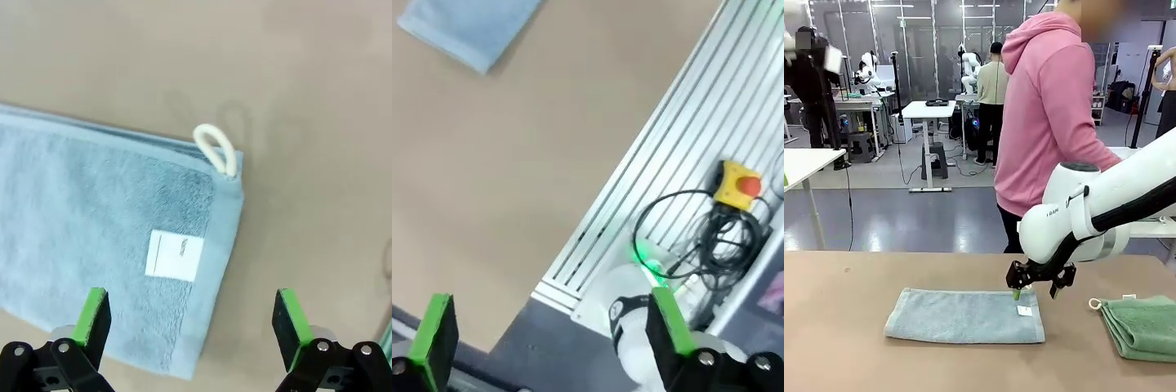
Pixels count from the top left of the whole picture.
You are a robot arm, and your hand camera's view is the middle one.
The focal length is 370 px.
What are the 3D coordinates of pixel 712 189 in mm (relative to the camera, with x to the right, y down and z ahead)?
(261, -14, 751)

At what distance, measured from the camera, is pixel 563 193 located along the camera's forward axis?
575 mm

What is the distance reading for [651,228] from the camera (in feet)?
2.486

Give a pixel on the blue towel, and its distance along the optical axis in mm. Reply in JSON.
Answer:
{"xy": [494, 0], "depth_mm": 479}

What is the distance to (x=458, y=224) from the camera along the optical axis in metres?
0.574

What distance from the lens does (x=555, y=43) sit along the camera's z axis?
50.9 centimetres

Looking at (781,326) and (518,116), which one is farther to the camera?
(781,326)

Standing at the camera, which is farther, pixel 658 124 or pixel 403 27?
pixel 658 124

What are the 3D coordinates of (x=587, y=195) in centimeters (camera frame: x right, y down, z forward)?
(-0.1, -0.1, 58.0)

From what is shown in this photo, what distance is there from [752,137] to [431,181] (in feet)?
2.052

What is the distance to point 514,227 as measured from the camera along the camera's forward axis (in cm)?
58.3

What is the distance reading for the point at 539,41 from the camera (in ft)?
1.662

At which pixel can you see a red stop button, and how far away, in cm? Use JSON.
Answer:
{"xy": [753, 187], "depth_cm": 64.8}

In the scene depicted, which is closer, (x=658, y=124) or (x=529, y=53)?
(x=529, y=53)

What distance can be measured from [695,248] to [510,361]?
1364 millimetres

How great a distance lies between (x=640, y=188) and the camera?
2.401ft

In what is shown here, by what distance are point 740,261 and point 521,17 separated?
2.163ft

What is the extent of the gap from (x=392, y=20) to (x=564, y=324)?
4.998ft

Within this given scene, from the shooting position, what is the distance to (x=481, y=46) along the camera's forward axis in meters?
0.498
